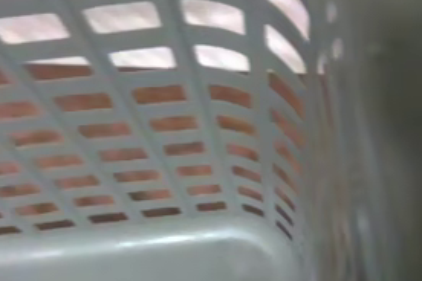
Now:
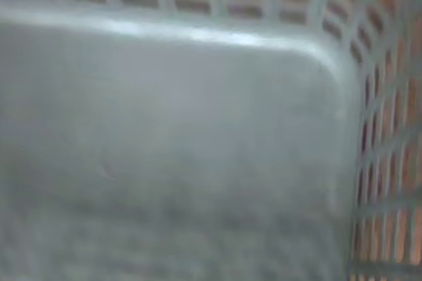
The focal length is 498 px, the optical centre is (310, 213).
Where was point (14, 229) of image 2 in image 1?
out of view
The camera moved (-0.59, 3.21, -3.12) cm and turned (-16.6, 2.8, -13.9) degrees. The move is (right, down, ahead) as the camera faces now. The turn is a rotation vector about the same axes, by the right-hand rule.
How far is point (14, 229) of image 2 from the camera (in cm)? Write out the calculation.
Match in image 1: out of view, so can't triangulate
Depth ≈ 33.7 cm
